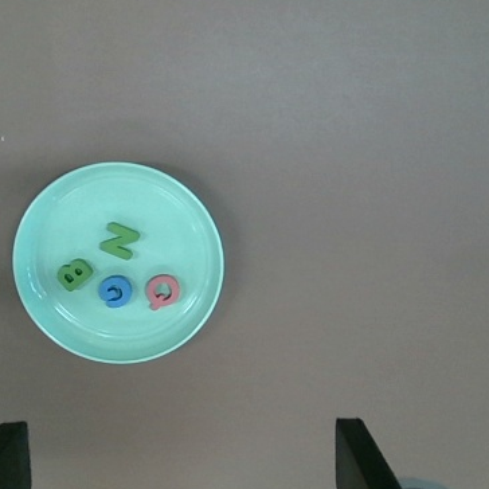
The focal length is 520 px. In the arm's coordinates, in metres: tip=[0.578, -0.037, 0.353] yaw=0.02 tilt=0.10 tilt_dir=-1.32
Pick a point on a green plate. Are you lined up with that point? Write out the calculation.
Green plate: at (113, 218)
Spot straight below the gripper: (193, 226)
Offset right in the picture ≈ -0.077 m
Offset up in the picture ≈ 0.009 m
Picture right, in the arm's axes = (cos(yaw), sin(yaw)) = (cos(0.02), sin(0.02)) = (1.000, 0.020)
Picture up, in the arm's axes = (-sin(yaw), cos(yaw)) = (-0.020, 1.000)
Move = offset right × picture right + offset up × picture up = -0.077 × (1.000, 0.020) + 0.009 × (-0.020, 1.000) = (-0.077, 0.007) m
New position = tip + move = (0.578, -0.037) + (-0.077, 0.007) = (0.501, -0.030) m
Length of the move = √((-0.077)² + 0.007²) = 0.077 m
Lined up (within 0.02 m)? 0.077 ≥ 0.02, so no
